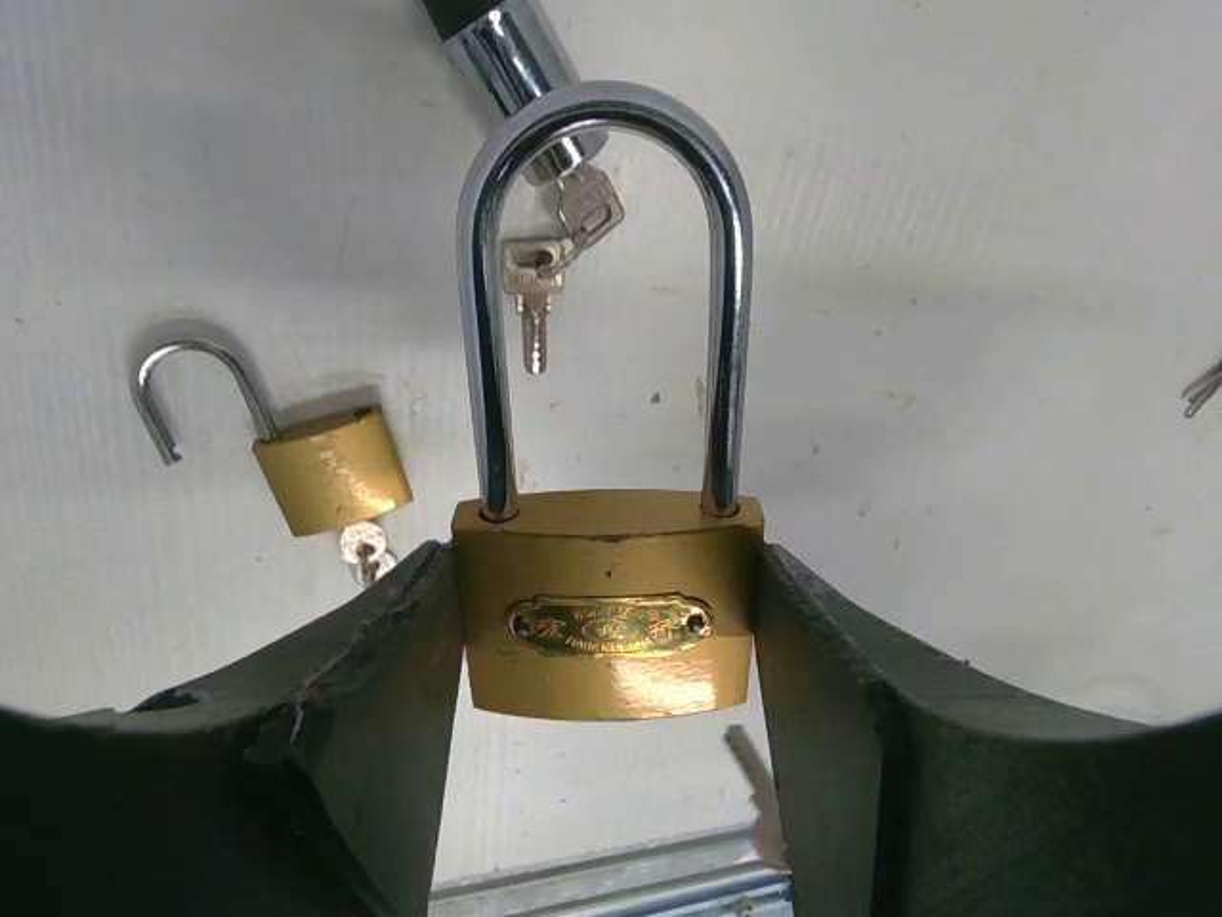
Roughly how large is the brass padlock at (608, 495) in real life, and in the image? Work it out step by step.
Physical span ≈ 11.1 cm
Endpoints: (608, 85), (608, 719)
Span in the image = 719 - 85 = 634 px
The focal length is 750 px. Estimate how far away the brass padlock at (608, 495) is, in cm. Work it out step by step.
Distance = focal length × physical span / span in the image = 750 × 11.1 / 634 = 13.1 cm
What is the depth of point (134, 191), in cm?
17.7
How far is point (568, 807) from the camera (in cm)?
33.4
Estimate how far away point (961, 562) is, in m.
0.343
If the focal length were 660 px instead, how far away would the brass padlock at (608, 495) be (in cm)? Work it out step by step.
Distance = focal length × physical span / span in the image = 660 × 11.1 / 634 = 11.6 cm
